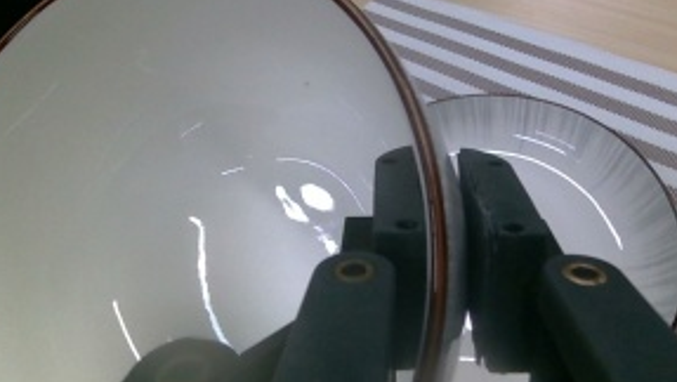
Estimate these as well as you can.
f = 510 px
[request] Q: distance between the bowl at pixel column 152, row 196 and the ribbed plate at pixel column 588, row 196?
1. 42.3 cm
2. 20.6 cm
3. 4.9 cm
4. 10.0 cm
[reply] 2
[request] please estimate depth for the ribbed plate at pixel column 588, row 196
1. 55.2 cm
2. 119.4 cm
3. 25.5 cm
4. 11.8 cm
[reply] 3
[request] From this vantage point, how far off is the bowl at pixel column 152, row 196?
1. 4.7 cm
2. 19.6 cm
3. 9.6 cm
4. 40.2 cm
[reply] 2
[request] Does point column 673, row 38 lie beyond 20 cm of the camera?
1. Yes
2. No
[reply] 1
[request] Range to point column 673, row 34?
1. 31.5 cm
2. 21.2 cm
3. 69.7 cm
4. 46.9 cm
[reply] 1
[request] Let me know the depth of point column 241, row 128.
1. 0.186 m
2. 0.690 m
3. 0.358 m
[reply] 1
